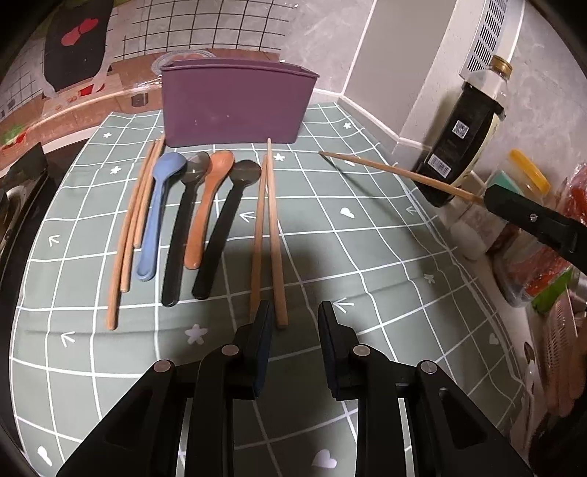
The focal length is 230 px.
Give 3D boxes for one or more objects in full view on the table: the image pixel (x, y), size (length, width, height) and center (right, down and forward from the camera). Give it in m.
1. blue spoon: [169, 163], [0.134, 0.030, 0.016], [-0.115, -0.030, 0.163] m

